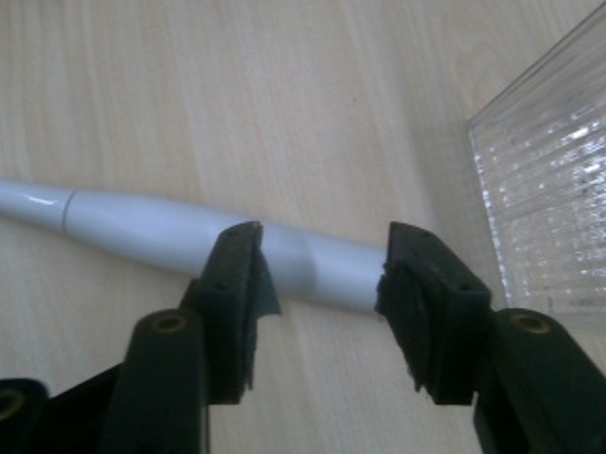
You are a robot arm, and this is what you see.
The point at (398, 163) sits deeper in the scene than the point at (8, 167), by 1.4 in.
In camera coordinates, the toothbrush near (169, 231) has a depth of 5.4 in.
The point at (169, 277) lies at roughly 6.1 in from the camera.
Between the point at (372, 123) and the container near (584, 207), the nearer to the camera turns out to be the container near (584, 207).
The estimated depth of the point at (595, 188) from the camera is 5.2 in.
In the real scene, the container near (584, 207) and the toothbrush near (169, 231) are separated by 5.4 in, point to point.
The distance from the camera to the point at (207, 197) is 6.4 in.
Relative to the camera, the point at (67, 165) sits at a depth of 6.0 in.
